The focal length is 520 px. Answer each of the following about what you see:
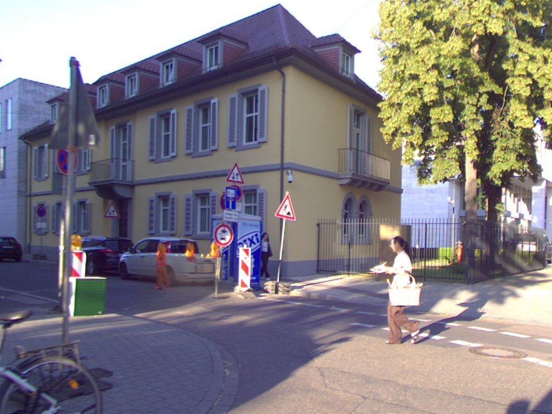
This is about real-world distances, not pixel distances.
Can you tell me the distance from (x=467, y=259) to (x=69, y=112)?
58.8 feet

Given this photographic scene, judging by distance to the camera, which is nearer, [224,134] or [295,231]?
[295,231]

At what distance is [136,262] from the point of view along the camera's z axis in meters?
18.4

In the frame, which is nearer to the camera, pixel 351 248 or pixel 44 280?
pixel 44 280

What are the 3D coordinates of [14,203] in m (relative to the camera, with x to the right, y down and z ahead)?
(-18.85, -0.18, 39.59)

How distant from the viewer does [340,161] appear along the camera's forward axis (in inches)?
881

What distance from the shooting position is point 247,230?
16.0 meters

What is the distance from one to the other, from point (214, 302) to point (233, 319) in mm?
2402

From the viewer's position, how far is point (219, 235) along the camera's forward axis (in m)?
14.2

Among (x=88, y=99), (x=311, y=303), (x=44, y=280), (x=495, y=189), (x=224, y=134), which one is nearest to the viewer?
(x=88, y=99)

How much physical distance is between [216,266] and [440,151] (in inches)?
411

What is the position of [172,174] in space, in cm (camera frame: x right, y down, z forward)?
(-478, -141, 2480)

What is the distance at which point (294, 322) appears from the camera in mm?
9482

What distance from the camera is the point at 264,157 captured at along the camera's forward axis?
20321 millimetres

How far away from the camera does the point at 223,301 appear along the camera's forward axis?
12443 mm

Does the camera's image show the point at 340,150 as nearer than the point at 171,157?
Yes

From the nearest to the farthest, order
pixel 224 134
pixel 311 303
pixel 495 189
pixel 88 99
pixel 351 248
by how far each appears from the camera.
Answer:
1. pixel 88 99
2. pixel 311 303
3. pixel 351 248
4. pixel 224 134
5. pixel 495 189

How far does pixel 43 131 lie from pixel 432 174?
25.7 m

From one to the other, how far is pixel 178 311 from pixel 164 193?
48.8ft

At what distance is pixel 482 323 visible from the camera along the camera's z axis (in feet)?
31.1

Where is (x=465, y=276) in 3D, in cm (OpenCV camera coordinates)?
(689, 242, 1834)

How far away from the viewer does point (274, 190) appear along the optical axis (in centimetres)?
1990

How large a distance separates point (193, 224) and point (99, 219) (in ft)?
29.3
